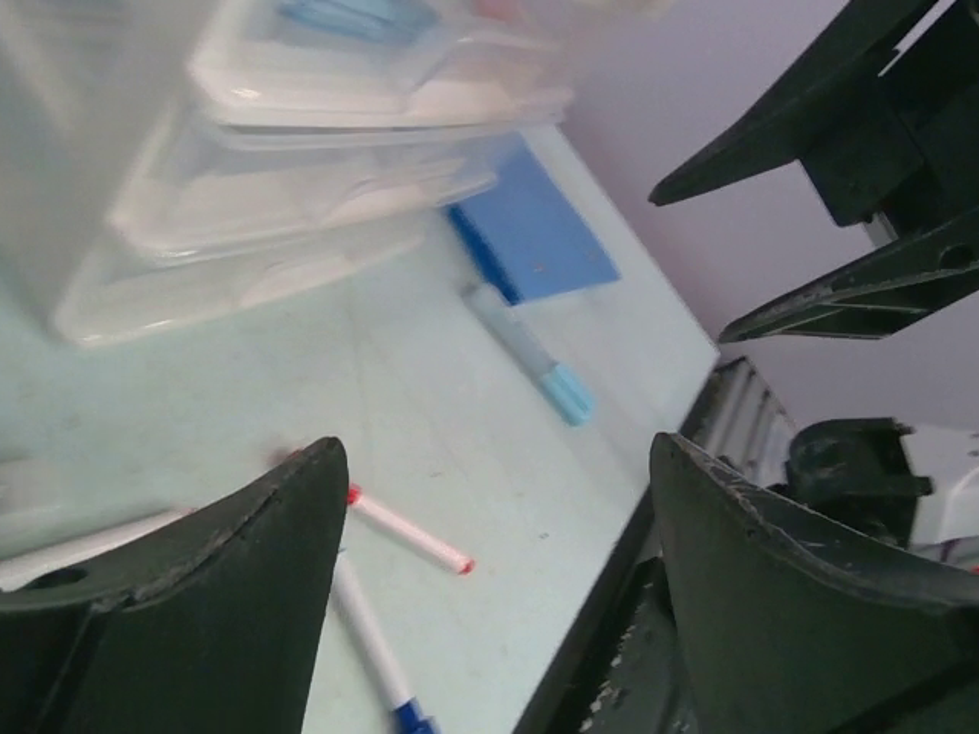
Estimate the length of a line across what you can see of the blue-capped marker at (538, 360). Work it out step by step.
Physical size ≈ 12.0 cm
Endpoints: (476, 285), (588, 419)
Size in pixels = √((588 - 476)² + (419 - 285)²) = 175 px
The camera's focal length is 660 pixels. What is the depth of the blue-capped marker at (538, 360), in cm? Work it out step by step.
Depth = focal length × physical size / size in pixels = 660 × 12.0 / 175 = 45.3 cm
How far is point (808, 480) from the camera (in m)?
0.43
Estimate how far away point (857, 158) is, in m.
0.26
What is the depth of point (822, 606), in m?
0.07
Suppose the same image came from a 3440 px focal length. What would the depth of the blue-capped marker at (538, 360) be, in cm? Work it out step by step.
Depth = focal length × physical size / size in pixels = 3440 × 12.0 / 175 = 235.9 cm
